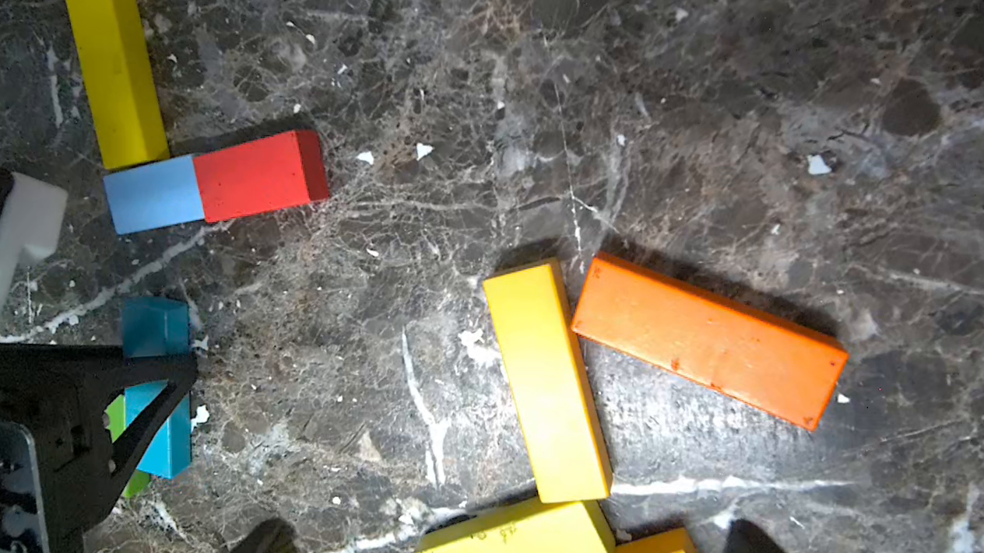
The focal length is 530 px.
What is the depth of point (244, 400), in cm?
27.2
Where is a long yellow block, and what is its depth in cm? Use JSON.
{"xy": [112, 60], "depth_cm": 24.6}
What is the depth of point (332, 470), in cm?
26.2
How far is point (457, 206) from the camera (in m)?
0.22
